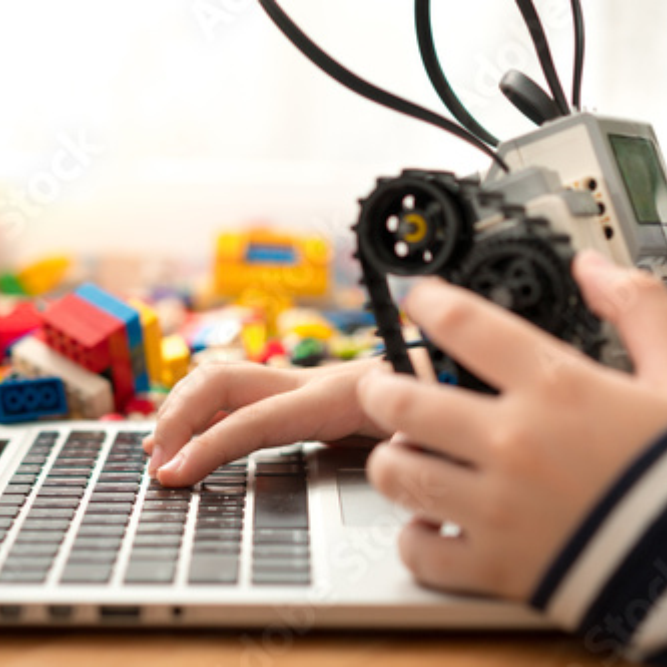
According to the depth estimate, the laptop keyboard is 36.7 centimetres from the camera.
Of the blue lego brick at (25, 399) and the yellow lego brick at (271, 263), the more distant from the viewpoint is the yellow lego brick.
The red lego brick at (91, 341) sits 50.6 centimetres from the camera.
